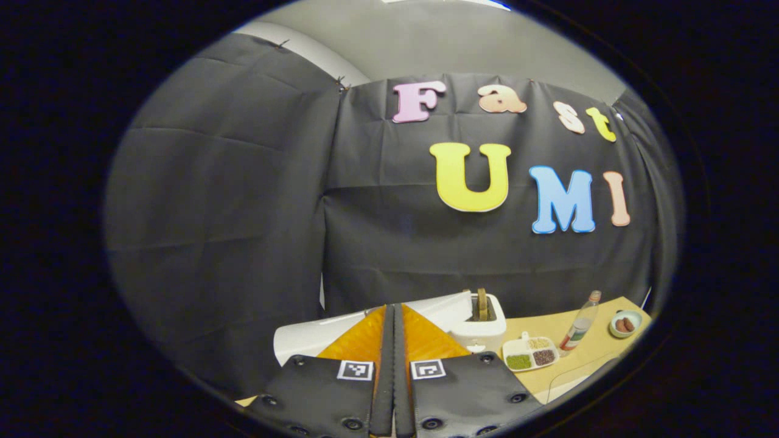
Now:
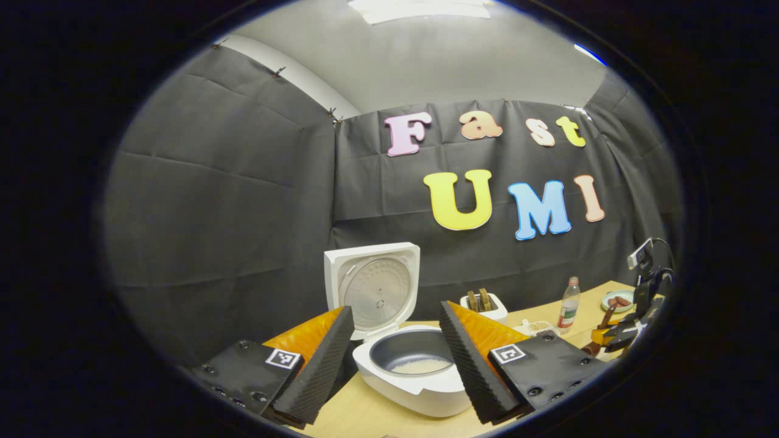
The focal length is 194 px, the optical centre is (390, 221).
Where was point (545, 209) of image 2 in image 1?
[569, 201]
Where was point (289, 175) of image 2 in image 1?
[280, 138]
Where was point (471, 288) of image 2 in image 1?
[469, 285]
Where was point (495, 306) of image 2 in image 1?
[493, 313]
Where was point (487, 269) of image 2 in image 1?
[494, 262]
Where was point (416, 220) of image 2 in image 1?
[417, 194]
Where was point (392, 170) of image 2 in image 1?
[396, 137]
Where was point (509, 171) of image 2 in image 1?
[532, 151]
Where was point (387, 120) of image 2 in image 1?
[396, 87]
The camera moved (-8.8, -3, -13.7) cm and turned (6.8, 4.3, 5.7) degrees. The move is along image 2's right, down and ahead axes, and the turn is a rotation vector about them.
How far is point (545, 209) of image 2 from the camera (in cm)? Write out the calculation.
Match in image 1: (569, 201)
Lens distortion: too large to triangulate
Depth ≈ 77.1 cm
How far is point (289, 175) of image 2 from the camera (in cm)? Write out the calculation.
Match in image 1: (280, 138)
Lens distortion: too large to triangulate
Depth ≈ 83.5 cm
